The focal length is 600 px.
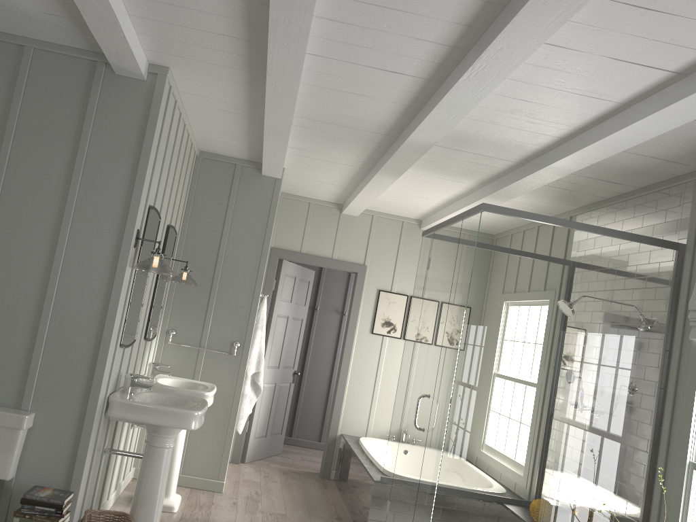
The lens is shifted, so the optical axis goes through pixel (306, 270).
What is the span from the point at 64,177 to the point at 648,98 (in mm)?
2937

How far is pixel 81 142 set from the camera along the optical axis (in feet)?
10.9

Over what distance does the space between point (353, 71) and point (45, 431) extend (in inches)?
97.5

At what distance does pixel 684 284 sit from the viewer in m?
3.38

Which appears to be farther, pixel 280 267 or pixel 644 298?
pixel 280 267

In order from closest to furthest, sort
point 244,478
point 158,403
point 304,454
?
point 158,403 → point 244,478 → point 304,454

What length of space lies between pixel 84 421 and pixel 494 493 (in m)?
2.26

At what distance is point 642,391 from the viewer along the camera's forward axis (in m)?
3.41

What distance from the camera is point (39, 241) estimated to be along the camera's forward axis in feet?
10.7

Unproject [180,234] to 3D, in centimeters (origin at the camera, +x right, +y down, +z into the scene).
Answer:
(-106, -30, 508)

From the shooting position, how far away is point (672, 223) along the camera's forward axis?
3.59 meters

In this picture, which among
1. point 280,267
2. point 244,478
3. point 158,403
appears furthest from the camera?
point 280,267

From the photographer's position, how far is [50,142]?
3.31 meters

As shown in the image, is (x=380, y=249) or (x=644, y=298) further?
(x=380, y=249)

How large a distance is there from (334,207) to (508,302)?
10.2ft

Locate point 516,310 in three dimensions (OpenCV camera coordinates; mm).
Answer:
(1181, 228, 3374)

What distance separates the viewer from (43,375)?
3.23m

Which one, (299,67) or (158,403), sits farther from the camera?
(158,403)

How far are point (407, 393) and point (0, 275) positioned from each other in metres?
2.67

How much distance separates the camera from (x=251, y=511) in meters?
4.65

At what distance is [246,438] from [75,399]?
3.08 metres

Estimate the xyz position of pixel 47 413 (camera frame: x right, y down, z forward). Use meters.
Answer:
(-1.39, 0.77, 3.22)

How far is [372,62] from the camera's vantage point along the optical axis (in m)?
2.84
